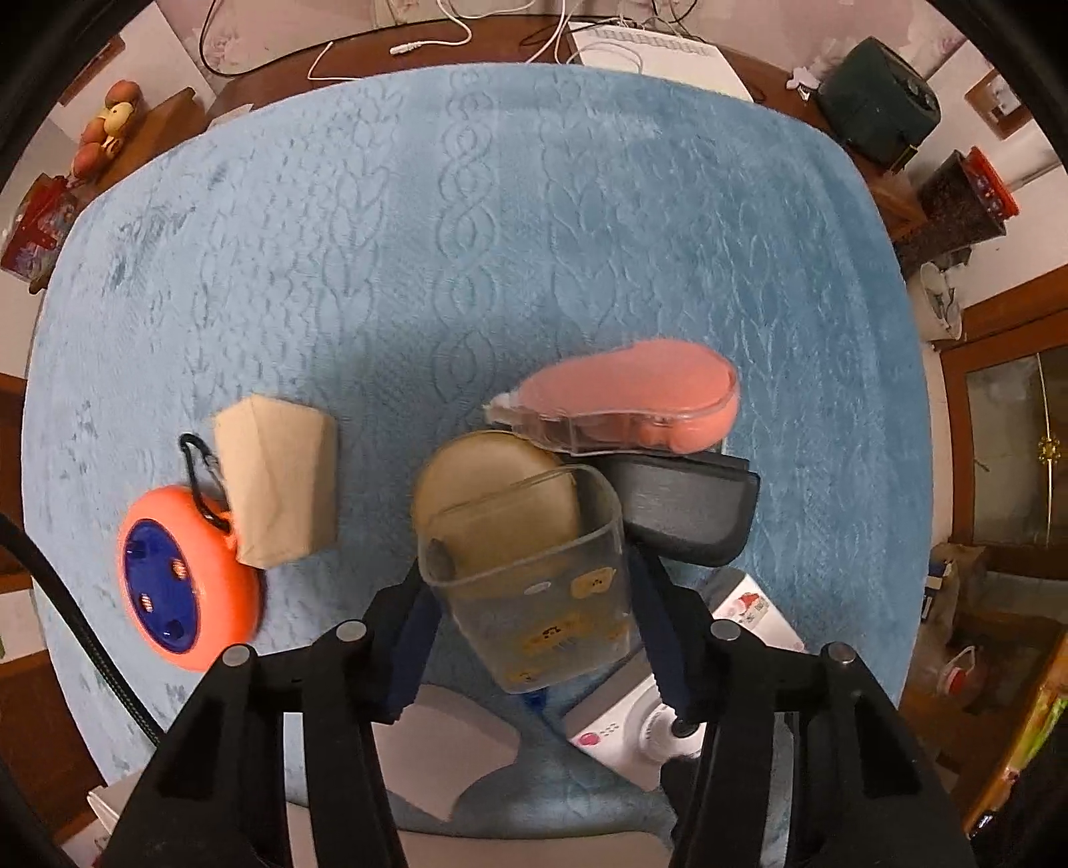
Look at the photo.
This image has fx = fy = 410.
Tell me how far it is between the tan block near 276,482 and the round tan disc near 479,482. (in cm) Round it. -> 7 cm.
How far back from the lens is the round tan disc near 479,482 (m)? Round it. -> 0.13 m.
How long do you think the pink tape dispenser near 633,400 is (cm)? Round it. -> 7 cm.
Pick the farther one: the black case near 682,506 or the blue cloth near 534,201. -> The blue cloth.
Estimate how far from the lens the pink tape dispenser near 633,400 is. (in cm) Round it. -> 12 cm.
